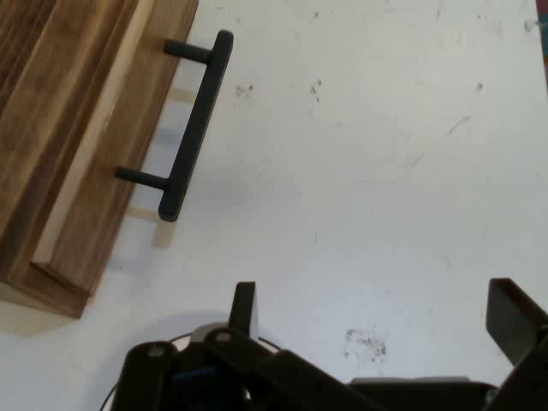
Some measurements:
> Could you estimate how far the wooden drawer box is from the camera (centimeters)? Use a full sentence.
From the viewpoint of this photo, the wooden drawer box is 36.0 cm away.
